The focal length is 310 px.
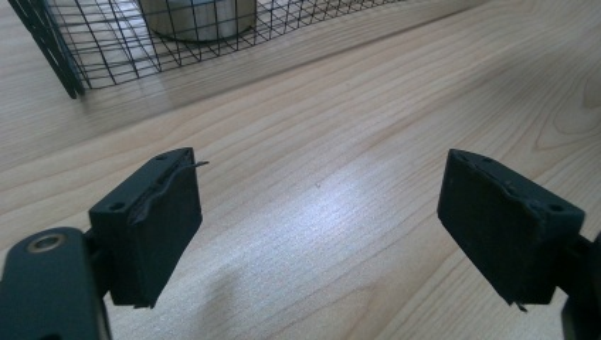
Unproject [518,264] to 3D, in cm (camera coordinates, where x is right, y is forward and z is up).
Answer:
(4.9, 6.9, -2.1)

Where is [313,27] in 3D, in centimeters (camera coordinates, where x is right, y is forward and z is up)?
(1.1, 24.7, 11.5)

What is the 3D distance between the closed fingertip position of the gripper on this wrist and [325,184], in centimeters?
4.8

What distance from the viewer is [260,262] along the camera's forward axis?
13.2 centimetres

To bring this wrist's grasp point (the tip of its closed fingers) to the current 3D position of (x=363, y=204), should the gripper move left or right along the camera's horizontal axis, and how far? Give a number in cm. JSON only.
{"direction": "right", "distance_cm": 2.2}

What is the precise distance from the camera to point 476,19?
11.06 inches

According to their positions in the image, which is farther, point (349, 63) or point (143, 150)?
point (349, 63)

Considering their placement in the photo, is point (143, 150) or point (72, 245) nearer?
point (72, 245)

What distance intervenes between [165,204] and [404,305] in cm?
10.2

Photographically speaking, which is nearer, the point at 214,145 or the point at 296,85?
the point at 214,145

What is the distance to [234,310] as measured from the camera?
4.73 inches

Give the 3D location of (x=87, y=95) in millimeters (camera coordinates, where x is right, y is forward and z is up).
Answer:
(-127, 181, 44)

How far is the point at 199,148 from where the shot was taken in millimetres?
166

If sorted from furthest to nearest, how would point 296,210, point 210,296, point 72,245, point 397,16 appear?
1. point 397,16
2. point 296,210
3. point 210,296
4. point 72,245

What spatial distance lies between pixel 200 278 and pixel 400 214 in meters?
0.10

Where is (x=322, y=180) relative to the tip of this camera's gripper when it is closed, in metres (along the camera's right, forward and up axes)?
(0.001, 0.049, -0.003)

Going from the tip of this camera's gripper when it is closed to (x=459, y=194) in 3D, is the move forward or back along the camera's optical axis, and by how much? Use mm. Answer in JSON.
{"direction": "back", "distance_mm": 22}

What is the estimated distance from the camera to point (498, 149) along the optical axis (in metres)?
0.18

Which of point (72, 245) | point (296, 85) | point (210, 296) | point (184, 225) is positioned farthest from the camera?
point (296, 85)

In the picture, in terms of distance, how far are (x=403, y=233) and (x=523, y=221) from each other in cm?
8.1

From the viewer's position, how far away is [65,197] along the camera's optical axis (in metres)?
0.14

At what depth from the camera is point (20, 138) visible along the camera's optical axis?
16.0 centimetres

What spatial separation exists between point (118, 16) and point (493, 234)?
0.906 feet

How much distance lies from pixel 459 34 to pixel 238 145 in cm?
21.9

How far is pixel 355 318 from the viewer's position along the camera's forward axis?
0.12m

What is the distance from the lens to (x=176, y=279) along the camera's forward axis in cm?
12.5

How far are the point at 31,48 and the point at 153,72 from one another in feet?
0.28
